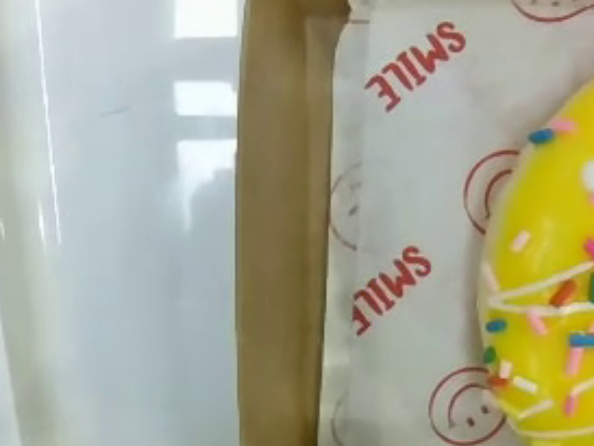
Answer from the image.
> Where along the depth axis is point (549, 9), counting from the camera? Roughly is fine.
~0.14 m.
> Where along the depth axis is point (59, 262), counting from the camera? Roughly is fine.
~0.16 m.
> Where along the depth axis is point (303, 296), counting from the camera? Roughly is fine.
~0.16 m.
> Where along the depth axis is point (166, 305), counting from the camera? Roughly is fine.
~0.16 m.
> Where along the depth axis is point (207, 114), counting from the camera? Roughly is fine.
~0.15 m.
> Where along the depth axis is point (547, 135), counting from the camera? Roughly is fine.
~0.13 m.
